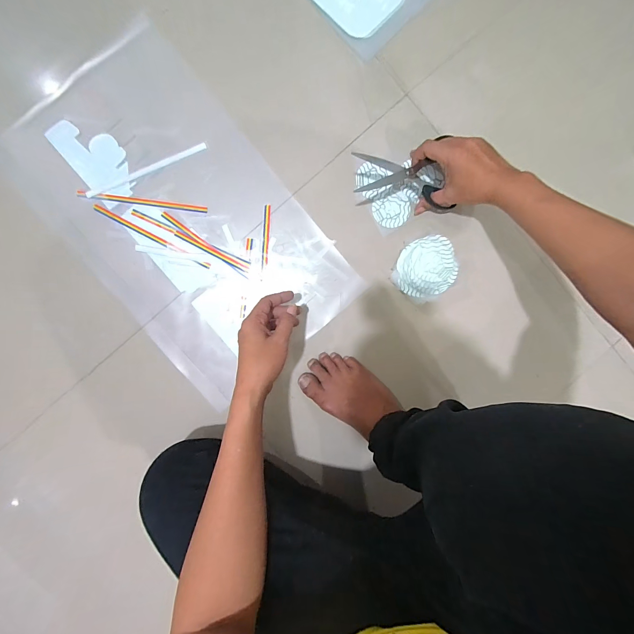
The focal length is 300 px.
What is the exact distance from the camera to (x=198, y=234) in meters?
0.530

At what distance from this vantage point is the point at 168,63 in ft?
1.680

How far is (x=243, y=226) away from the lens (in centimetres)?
53.3

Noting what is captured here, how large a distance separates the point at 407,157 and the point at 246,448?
52.8 centimetres

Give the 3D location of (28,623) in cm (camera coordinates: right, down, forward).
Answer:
(-110.0, 117.0, 115.0)

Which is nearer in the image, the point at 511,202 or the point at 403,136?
the point at 511,202

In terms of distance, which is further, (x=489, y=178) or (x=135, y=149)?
(x=135, y=149)

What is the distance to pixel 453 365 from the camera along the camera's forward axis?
22.07 inches

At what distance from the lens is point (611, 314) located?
32.1cm

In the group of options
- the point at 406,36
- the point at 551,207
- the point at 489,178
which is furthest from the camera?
the point at 406,36

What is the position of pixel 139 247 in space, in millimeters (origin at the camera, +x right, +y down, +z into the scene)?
(-311, -123, 529)

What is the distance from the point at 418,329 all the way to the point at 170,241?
0.471 meters

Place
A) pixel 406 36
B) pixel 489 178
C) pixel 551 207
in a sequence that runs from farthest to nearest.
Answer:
1. pixel 406 36
2. pixel 489 178
3. pixel 551 207

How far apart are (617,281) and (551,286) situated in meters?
0.242

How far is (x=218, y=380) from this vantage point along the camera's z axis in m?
0.536

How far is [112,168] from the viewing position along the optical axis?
52.0cm

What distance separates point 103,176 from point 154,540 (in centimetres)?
57.5

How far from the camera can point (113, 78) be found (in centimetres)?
51.1

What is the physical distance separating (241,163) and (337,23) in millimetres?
285

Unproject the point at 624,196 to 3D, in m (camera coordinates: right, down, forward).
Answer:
(0.587, -0.230, 0.575)

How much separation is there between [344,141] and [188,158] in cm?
27.4

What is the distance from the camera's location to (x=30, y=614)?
1.164 metres

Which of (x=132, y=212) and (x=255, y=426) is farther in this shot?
(x=132, y=212)
